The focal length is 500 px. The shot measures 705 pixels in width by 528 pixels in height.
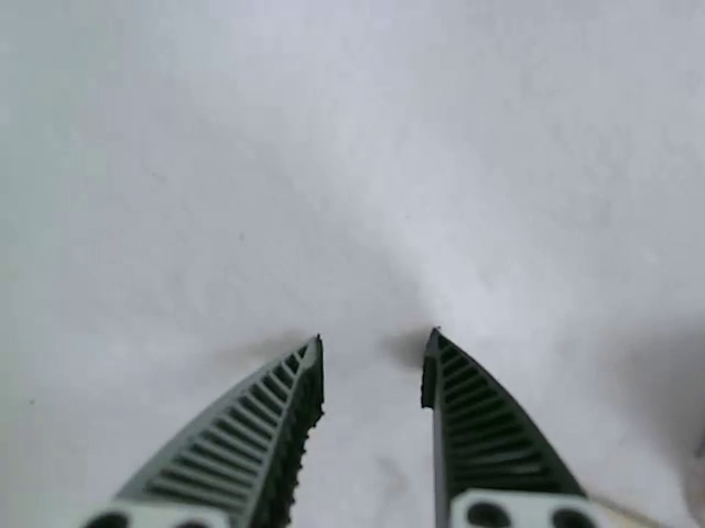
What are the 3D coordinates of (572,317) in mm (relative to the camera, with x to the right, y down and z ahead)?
(54, 13, 123)

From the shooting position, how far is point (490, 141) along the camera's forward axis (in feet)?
0.381

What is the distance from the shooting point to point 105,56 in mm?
116

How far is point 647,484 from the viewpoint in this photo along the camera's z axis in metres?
0.130

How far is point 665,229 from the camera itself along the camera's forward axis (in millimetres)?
118

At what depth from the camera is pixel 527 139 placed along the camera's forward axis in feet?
0.380

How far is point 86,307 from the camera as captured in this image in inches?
5.03

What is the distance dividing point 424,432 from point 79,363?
9.2 cm

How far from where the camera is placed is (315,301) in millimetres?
125

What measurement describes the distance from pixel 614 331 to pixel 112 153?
130 mm

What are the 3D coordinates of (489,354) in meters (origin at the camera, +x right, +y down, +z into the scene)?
(0.034, 0.023, 0.125)

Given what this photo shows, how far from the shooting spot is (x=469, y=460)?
7.6cm

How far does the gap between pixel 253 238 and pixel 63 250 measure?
48 millimetres

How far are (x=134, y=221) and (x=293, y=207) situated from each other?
39 millimetres

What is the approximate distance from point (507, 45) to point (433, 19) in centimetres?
1.8

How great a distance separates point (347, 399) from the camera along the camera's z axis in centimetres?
12.9

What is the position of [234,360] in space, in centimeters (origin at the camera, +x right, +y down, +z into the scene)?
(-3.1, 2.5, 12.8)

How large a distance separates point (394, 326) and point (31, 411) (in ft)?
0.330
